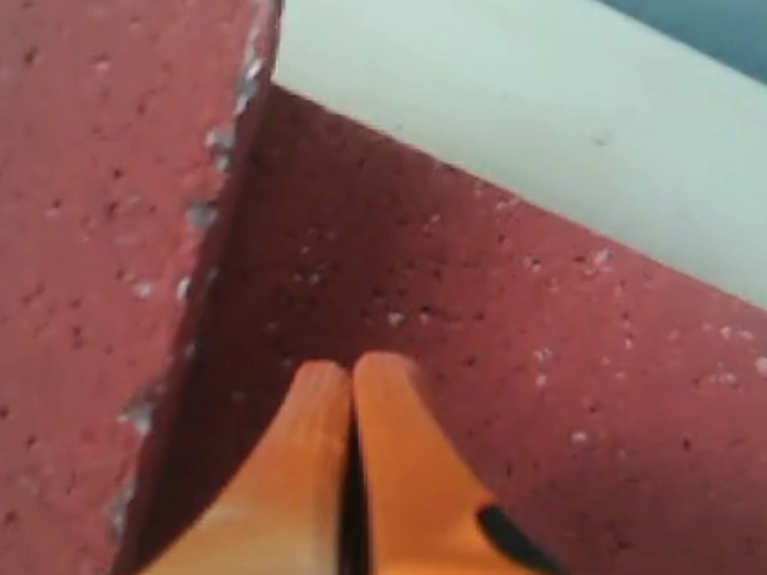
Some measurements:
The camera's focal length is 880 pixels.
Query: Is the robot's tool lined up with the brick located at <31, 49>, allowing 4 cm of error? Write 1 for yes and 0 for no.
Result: 0
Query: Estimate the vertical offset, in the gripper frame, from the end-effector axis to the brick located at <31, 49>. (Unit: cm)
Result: 4.9 cm up
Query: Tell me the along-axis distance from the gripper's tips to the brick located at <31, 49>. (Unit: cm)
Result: approx. 1.4 cm
